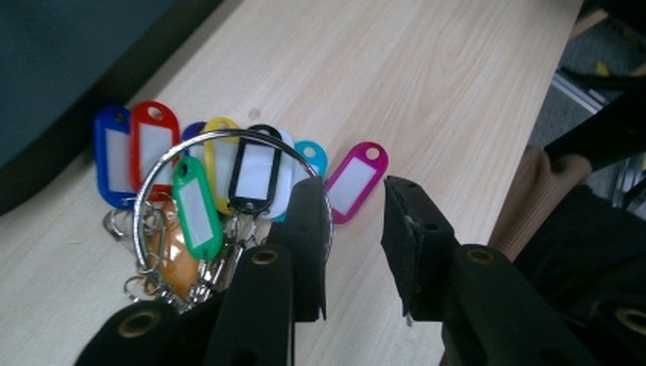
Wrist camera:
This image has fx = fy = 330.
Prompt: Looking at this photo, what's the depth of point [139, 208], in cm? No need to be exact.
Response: 14 cm

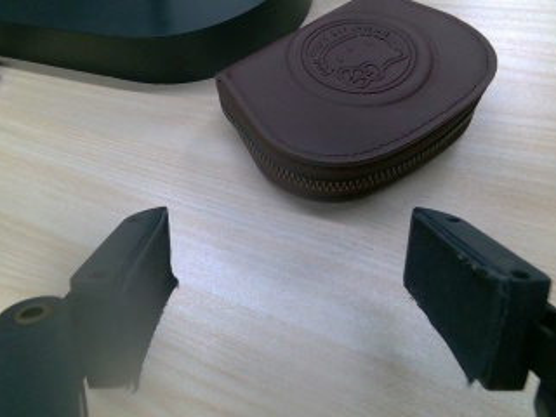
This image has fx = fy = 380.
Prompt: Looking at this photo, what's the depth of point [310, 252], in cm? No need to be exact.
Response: 15 cm

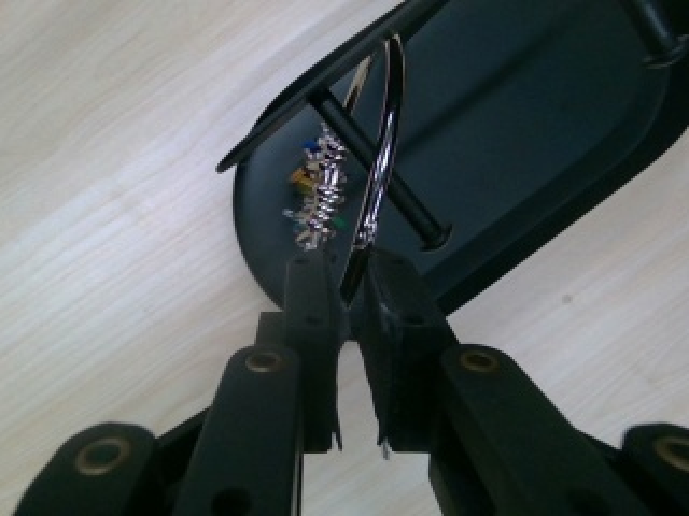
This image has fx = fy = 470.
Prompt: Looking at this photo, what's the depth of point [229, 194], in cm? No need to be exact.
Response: 27 cm

